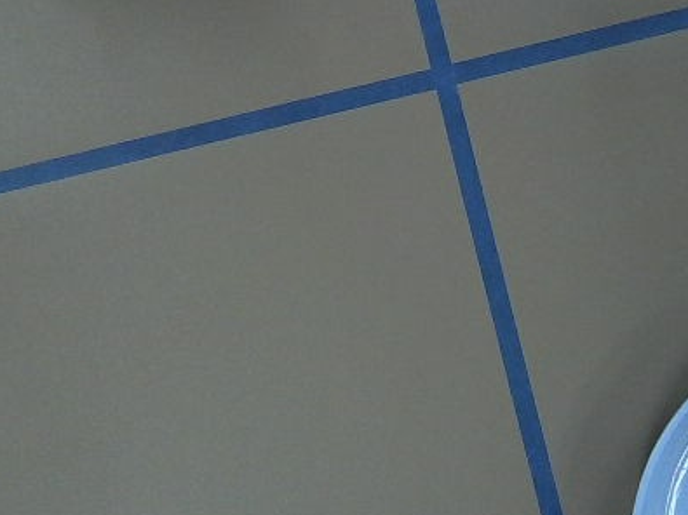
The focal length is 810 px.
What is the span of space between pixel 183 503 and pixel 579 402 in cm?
19.0

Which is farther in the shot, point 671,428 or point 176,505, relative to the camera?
point 176,505

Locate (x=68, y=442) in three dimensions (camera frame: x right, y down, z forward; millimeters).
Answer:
(-127, 86, 391)

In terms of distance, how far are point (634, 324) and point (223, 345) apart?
0.633 feet

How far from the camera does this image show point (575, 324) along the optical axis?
37.5cm

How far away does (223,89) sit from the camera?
1.256 feet

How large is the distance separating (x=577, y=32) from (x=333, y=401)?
0.683 ft

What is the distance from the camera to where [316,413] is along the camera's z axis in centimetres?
38.3

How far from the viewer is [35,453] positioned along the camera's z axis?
15.45 inches

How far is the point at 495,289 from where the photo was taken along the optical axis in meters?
0.38

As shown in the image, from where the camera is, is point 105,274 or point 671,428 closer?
point 671,428

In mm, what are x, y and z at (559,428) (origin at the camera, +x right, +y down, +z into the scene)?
(101, 81, 377)

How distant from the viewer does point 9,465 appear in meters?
0.39

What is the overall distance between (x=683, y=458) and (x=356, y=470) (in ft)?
0.50

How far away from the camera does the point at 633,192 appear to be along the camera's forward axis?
14.63 inches

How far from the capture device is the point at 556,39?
372 mm

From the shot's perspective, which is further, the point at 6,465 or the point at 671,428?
the point at 6,465

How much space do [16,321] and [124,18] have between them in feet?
0.49

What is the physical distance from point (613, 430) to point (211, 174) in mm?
224

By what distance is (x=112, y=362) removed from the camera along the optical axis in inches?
15.32

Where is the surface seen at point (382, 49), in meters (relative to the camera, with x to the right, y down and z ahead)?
(0.018, -0.098, 0.378)
